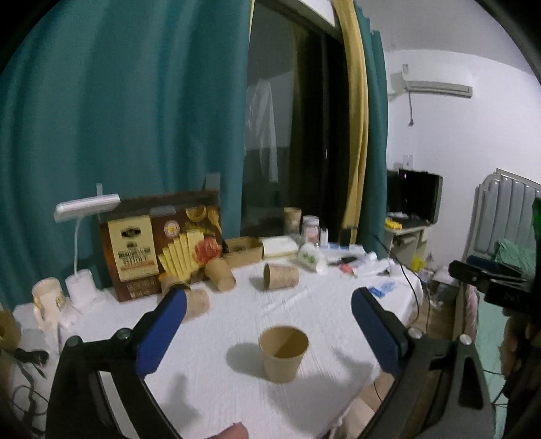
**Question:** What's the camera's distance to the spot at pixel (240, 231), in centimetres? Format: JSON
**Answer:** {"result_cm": 132.5}

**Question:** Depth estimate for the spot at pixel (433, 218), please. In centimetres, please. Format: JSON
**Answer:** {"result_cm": 141.9}

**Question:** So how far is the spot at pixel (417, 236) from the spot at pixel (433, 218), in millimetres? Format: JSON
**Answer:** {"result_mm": 284}

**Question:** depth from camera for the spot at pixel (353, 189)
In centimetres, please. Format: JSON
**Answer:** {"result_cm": 110.7}

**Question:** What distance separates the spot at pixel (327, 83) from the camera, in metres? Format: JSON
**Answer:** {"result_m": 1.088}

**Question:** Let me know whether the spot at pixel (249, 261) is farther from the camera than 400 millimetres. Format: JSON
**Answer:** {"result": true}

